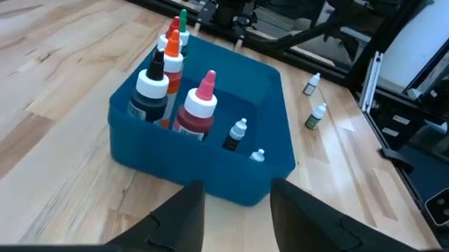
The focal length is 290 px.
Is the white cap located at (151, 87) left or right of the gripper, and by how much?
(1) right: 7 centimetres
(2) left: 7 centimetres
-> 2
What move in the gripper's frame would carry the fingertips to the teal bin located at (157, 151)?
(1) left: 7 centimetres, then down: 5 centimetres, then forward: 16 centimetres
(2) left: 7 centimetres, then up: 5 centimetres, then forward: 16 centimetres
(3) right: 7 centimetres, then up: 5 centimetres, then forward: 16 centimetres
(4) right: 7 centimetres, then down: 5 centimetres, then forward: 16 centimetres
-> 1
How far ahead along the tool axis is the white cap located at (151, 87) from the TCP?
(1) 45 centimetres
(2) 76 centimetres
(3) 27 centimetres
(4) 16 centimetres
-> 4
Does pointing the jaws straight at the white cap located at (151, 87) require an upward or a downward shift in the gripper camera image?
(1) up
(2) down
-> 1
